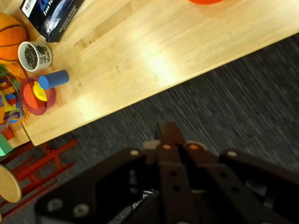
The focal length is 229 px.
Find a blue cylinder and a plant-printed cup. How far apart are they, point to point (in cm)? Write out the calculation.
Blue cylinder: at (53, 79), depth ≈ 61.4 cm
Plant-printed cup: at (35, 56), depth ≈ 64.4 cm
Difference in the image plane ≈ 9.2 cm
Depth difference = 64.4 - 61.4 = 3.0 cm
Distance = √(difference in the image plane² + depth difference²) = √(9.2² + 3.0²) = 9.7 cm
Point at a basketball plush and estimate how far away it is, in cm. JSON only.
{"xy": [2, 37], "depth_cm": 61.3}
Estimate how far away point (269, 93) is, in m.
1.34
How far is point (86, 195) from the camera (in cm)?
8.8
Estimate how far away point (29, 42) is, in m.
0.63
